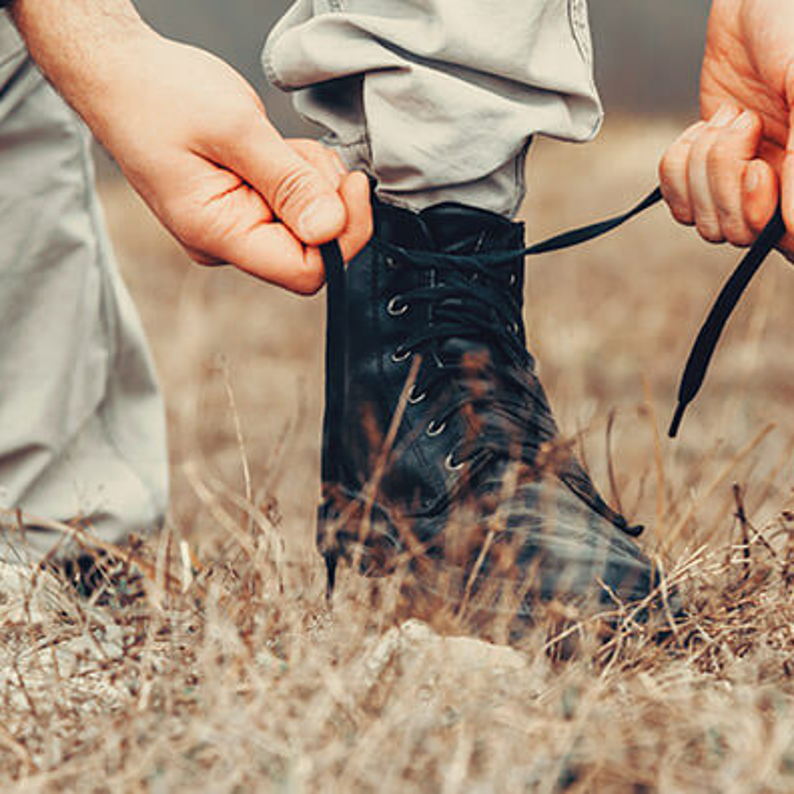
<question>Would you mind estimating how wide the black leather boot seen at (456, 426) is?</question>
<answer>0.108m.</answer>
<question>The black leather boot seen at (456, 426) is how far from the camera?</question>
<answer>0.941m.</answer>
